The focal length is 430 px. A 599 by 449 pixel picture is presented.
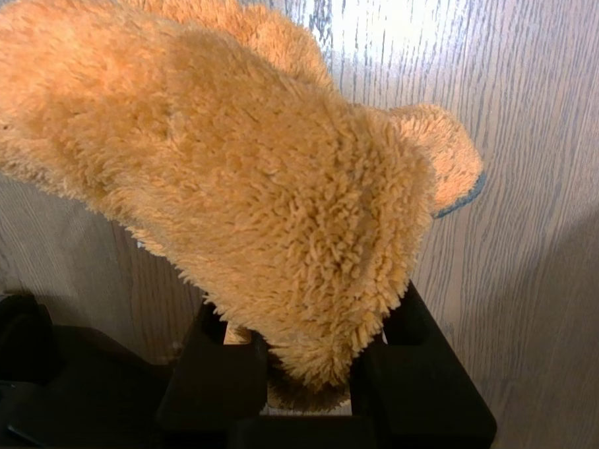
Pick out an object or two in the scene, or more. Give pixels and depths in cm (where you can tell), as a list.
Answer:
- orange-yellow cloth (213, 160)
- floor (555, 120): 44.3 cm

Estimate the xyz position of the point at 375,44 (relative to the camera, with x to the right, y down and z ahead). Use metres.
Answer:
(0.070, -0.168, 0.403)

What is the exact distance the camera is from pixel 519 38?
1.338 feet

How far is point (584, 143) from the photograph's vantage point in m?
0.46

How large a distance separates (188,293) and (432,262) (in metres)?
0.29

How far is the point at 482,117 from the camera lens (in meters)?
0.43

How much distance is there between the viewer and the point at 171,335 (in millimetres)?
540

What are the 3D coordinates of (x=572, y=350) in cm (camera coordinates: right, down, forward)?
(35.5, 16.5, 57.8)

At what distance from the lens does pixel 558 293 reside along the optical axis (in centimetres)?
53.7

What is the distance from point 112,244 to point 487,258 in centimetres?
43.7

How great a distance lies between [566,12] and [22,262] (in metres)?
0.64

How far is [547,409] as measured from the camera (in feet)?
2.01

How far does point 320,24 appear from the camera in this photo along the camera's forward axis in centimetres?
39.3

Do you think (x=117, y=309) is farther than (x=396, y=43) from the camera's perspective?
Yes

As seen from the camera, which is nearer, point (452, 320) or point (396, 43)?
point (396, 43)

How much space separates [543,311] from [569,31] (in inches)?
12.68

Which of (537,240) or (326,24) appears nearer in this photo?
(326,24)

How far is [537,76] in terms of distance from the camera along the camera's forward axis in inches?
16.67
